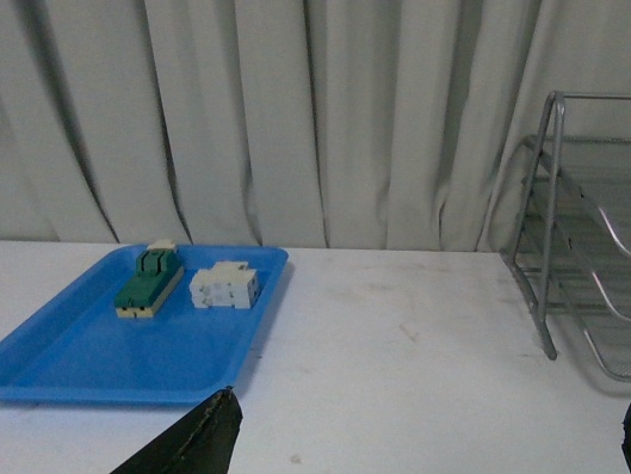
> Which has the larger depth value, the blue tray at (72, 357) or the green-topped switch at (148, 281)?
Of the blue tray at (72, 357) and the green-topped switch at (148, 281), the more distant from the viewpoint is the green-topped switch.
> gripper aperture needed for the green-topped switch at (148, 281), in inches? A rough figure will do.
The width of the green-topped switch at (148, 281) is 2 inches.
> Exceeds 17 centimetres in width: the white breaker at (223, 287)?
Nope.
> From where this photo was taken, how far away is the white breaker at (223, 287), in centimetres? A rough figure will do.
From where the picture was taken, the white breaker at (223, 287) is about 60 centimetres away.
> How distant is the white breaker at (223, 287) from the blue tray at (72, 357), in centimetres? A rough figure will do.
The distance from the blue tray at (72, 357) to the white breaker at (223, 287) is 18 centimetres.
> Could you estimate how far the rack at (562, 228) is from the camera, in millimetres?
Looking through the camera, the rack at (562, 228) is about 537 millimetres away.
